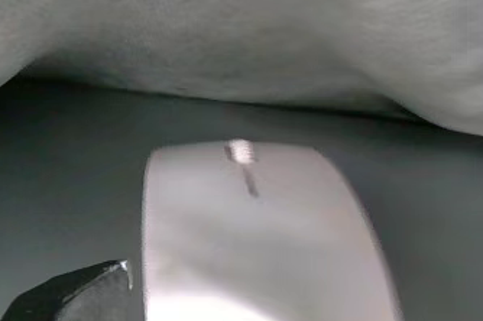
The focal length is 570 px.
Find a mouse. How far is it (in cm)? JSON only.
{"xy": [263, 281], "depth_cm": 12.4}
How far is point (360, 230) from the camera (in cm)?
13.9
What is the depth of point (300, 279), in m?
0.125
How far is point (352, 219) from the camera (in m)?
0.141
